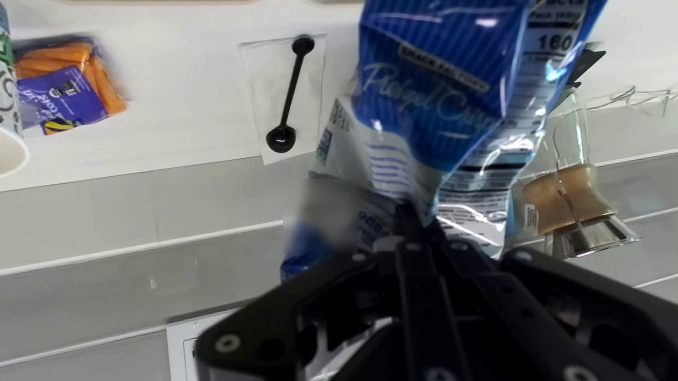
- deeper of pixel column 144, row 239 and pixel column 166, row 46: pixel column 144, row 239
- depth at pixel column 241, row 21 (inches): 13.0
- nearer to lens (pixel column 41, row 324 / the crinkled packet at column 434, row 95): crinkled packet at column 434, row 95
